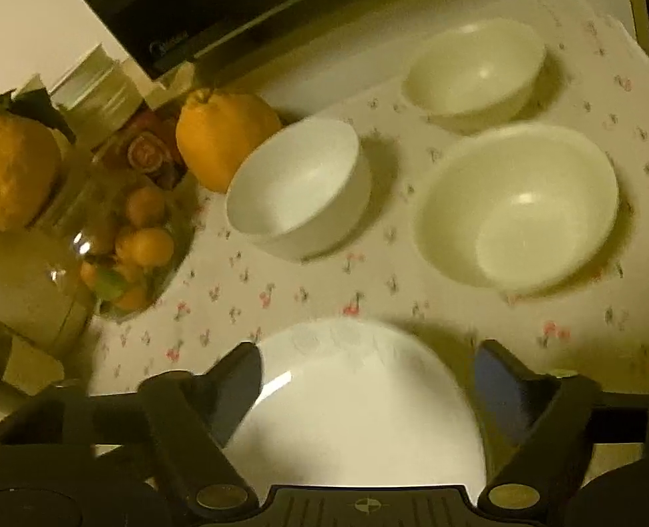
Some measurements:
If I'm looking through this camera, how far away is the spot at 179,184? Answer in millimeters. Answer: 496 millimeters
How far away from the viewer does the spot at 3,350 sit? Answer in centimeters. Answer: 34.7 centimeters
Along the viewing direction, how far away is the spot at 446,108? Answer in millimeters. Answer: 370 millimeters
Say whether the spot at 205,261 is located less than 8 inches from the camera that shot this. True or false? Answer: False
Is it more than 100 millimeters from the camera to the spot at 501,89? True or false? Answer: True
